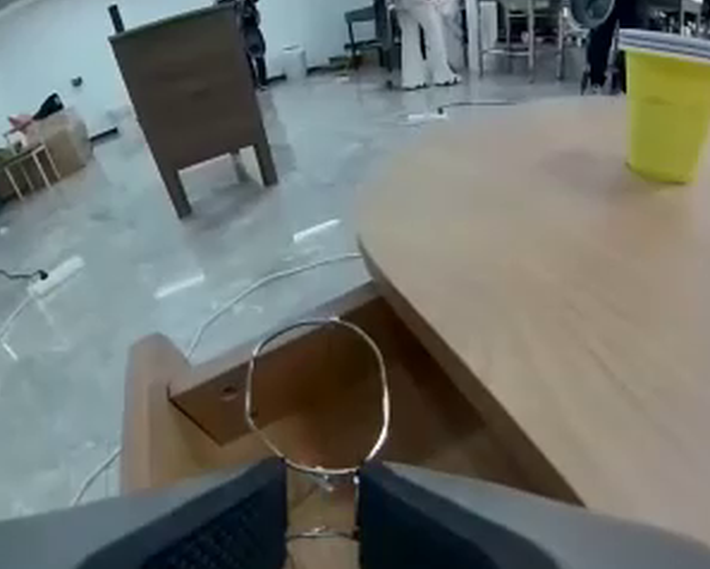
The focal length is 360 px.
- Would the open wooden drawer at column 149, row 400 be more than 10 inches from the camera in this shot?
- No.
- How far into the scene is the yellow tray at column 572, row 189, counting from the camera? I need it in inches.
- Not found.
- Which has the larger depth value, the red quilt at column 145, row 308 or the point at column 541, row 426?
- Not in this picture.
- depth of the point at column 120, row 46
I need it in inches.
- 37.8 inches.
